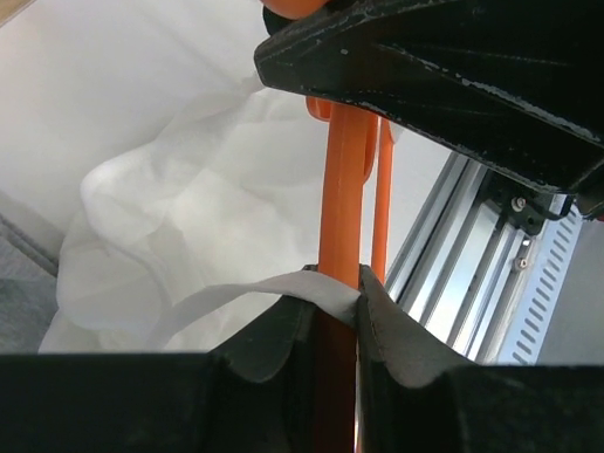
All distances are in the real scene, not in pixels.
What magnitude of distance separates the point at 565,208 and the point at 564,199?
1.0 cm

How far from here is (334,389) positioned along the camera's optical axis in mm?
107

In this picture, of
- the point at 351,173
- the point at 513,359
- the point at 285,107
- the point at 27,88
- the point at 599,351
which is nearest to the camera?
the point at 351,173

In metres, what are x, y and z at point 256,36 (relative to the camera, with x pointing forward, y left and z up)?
(0.350, 0.034, 0.145)

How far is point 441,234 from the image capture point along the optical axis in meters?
0.375

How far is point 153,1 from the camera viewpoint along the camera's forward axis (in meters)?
0.326

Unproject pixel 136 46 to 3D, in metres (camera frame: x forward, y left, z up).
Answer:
(0.316, 0.112, 0.123)

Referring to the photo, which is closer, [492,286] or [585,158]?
[585,158]

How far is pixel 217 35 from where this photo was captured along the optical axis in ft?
1.110

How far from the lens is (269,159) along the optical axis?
319mm

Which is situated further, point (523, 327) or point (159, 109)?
point (523, 327)

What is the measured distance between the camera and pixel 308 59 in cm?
10.5

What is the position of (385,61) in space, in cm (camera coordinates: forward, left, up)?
(9.7, -1.8, 3.6)

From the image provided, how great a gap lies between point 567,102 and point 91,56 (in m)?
0.302

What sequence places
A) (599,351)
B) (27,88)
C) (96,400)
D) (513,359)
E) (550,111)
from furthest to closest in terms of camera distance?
1. (599,351)
2. (513,359)
3. (27,88)
4. (550,111)
5. (96,400)

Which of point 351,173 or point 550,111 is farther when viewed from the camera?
point 351,173

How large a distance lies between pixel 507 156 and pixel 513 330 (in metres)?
0.322

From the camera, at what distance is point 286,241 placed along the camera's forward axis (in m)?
0.318

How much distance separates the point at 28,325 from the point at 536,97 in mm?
251

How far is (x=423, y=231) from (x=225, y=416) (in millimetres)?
344

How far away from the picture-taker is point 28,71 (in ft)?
0.948

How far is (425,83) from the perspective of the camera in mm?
100
